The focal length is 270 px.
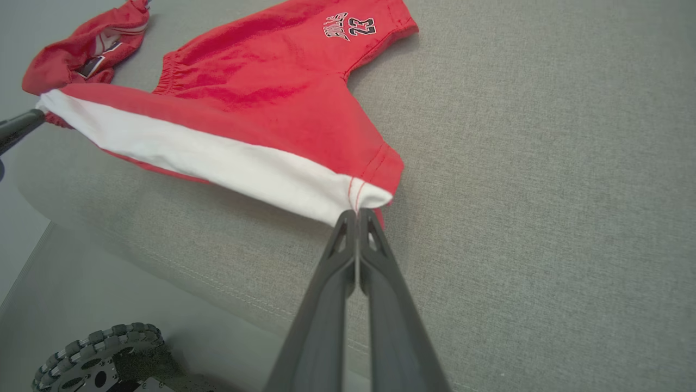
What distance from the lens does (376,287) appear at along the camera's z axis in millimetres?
71

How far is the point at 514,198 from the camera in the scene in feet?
0.707

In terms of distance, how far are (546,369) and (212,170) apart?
258 millimetres

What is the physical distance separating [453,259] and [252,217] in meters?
0.186

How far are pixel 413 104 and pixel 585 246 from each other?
185 mm

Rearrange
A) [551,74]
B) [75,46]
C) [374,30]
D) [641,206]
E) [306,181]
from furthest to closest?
1. [75,46]
2. [374,30]
3. [551,74]
4. [641,206]
5. [306,181]

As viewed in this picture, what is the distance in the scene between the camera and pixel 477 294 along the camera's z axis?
0.201 meters

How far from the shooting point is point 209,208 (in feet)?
0.921

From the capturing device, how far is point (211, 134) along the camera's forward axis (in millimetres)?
175

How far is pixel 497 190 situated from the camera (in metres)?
0.220

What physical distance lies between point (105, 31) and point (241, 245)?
0.441 m

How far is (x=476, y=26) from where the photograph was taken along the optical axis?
30.0 centimetres

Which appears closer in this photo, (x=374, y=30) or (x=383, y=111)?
(x=383, y=111)

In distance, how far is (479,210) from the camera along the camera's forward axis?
0.217 meters

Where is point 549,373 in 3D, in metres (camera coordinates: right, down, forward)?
(0.139, 0.123, 0.178)

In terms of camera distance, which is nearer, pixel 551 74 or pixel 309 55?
pixel 551 74

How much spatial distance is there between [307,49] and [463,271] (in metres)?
0.281

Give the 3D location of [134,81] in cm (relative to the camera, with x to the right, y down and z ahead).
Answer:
(-32.2, -17.0, 39.4)

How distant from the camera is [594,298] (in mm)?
183

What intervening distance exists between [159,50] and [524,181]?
0.538 metres

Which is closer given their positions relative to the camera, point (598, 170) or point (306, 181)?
point (306, 181)

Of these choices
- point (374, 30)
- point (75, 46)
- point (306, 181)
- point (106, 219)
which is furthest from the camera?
point (75, 46)

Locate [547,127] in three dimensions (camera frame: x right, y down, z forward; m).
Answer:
(0.175, -0.059, 0.232)
